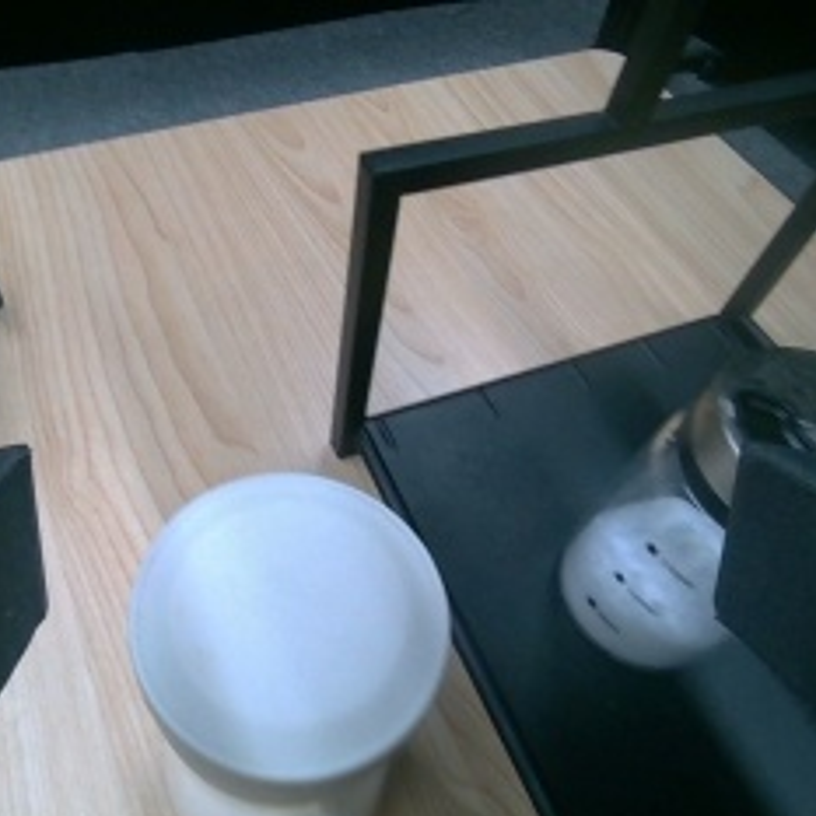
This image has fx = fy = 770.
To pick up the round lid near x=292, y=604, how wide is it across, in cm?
5.4 cm.

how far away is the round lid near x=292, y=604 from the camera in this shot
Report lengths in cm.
13.3 cm.

